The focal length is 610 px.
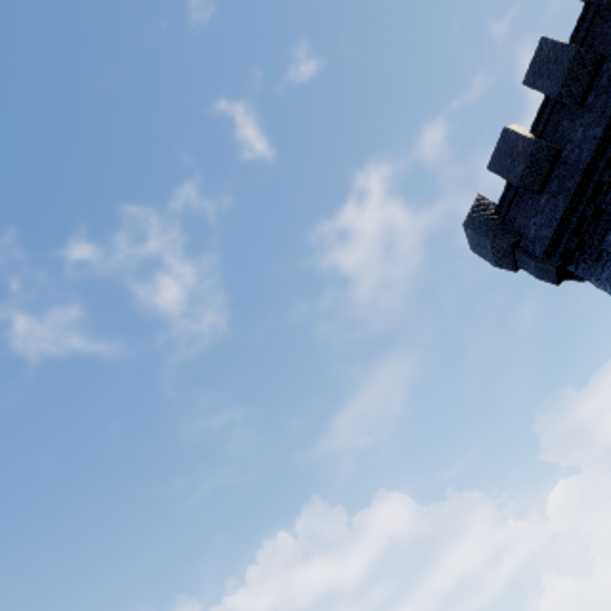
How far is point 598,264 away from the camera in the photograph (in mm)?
16335

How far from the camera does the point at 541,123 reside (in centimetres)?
1677

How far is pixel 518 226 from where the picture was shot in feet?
58.1

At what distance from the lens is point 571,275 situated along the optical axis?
58.4 ft

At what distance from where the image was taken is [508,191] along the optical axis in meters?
18.0

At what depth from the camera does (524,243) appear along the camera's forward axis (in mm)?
17603
